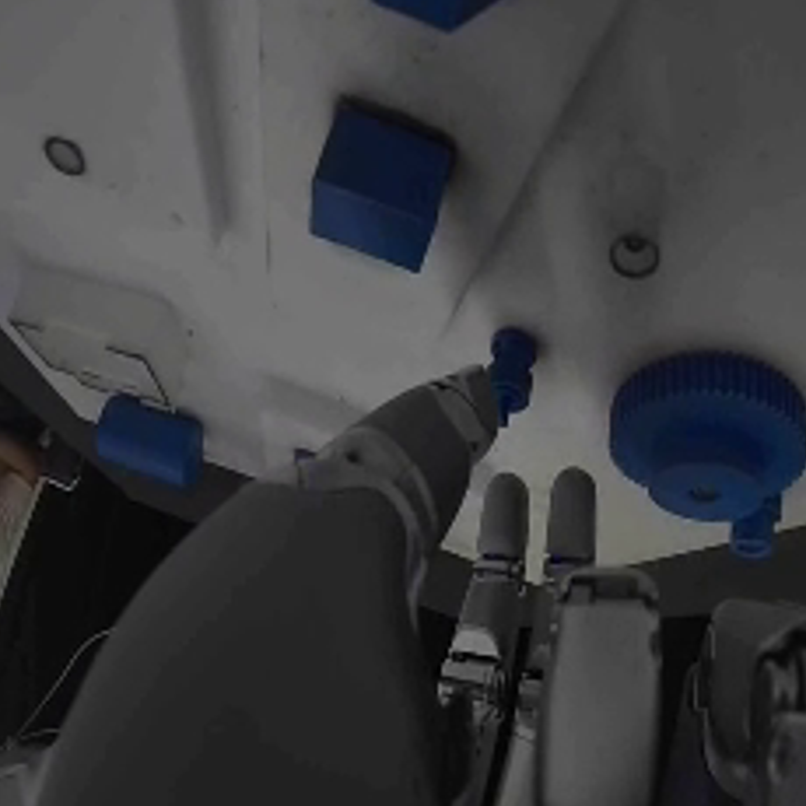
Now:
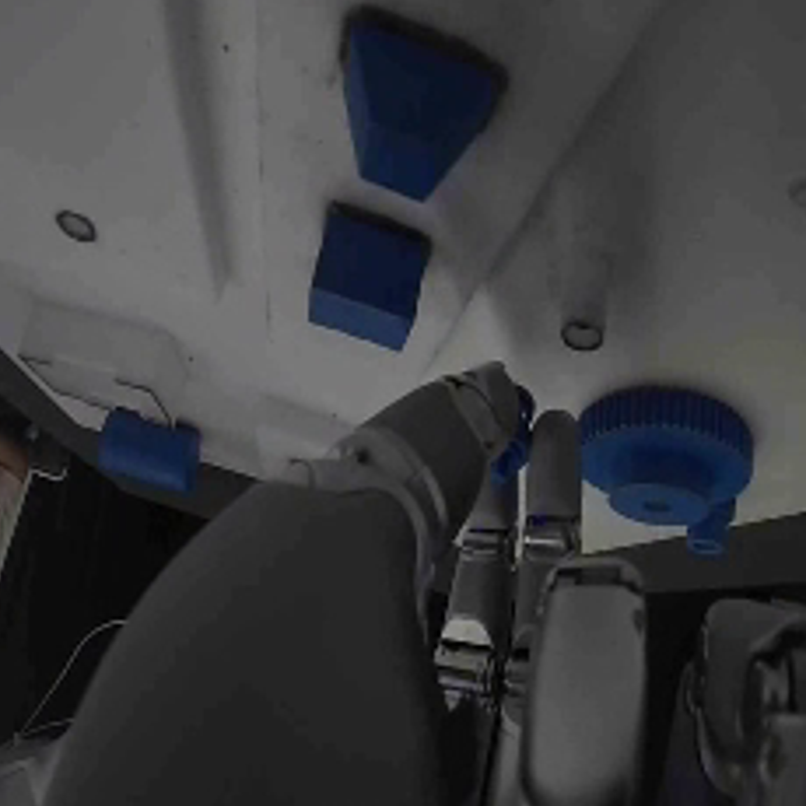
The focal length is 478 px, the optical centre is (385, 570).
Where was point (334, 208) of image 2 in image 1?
[344, 103]
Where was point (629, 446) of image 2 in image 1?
[673, 421]
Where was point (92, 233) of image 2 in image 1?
[81, 163]
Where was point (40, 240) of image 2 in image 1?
[29, 176]
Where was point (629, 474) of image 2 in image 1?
[673, 454]
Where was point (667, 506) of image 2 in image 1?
[715, 494]
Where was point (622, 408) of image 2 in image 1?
[666, 375]
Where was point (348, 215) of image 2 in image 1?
[360, 111]
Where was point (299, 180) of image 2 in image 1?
[305, 67]
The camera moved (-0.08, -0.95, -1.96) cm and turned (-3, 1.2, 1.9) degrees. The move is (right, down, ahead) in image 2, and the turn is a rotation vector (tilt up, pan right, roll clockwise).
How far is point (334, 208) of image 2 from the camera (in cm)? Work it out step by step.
Same point in image 1: (344, 103)
Lens distortion: too large to triangulate
Estimated depth ≈ 8.2 cm
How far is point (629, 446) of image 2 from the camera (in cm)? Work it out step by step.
Same point in image 1: (673, 421)
Lens distortion: too large to triangulate
Estimated depth ≈ 12.0 cm
